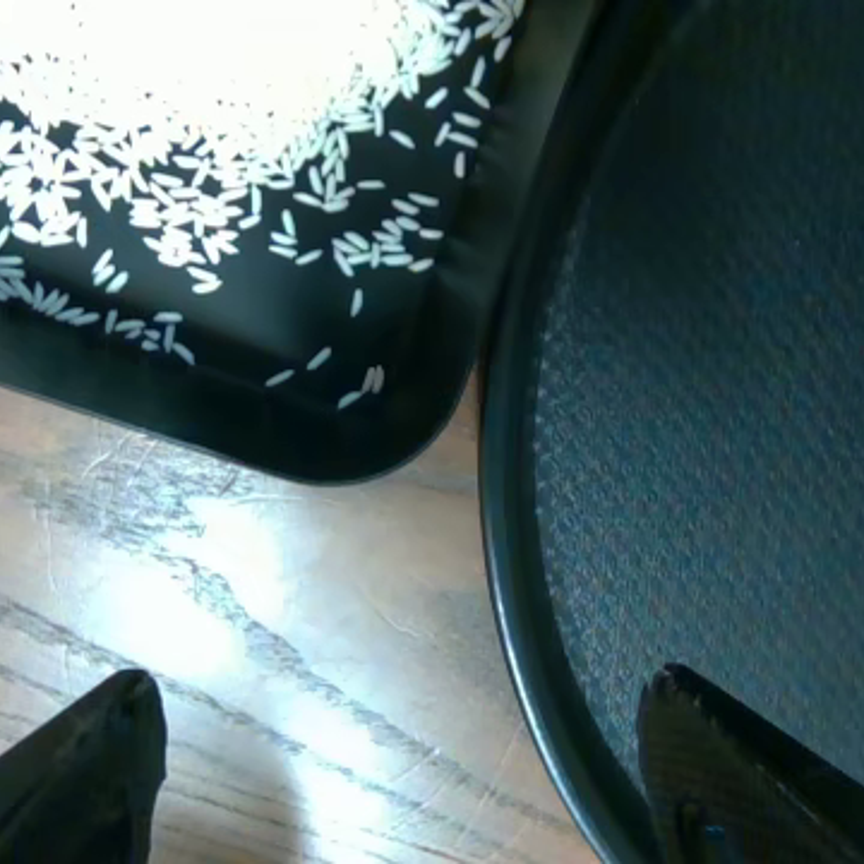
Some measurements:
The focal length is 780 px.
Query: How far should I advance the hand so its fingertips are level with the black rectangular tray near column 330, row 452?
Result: Looking down the gripper's axis, the fingertips are behind the black rectangular tray near column 330, row 452 by 8.1 centimeters.
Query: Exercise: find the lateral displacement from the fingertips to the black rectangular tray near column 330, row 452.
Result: The lateral offset of the black rectangular tray near column 330, row 452 from the gripper fingertips is 1.5 centimeters to the left.
